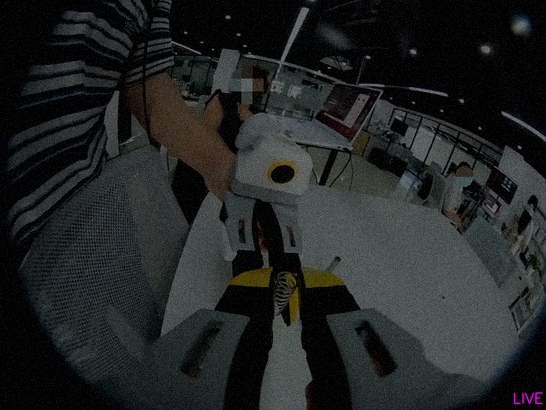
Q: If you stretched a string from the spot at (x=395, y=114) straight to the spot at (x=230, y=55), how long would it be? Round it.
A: 5.3 m
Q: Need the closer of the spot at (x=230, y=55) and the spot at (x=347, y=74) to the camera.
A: the spot at (x=230, y=55)
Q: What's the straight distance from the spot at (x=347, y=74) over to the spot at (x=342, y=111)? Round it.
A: 5.3 m
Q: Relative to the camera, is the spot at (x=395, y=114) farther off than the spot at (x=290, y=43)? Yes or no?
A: yes
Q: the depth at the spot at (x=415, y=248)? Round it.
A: 0.5 m
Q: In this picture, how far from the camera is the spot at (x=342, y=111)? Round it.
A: 0.7 m
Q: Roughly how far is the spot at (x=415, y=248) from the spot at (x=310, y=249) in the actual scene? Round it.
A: 0.4 m
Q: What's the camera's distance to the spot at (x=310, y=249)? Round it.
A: 0.4 m
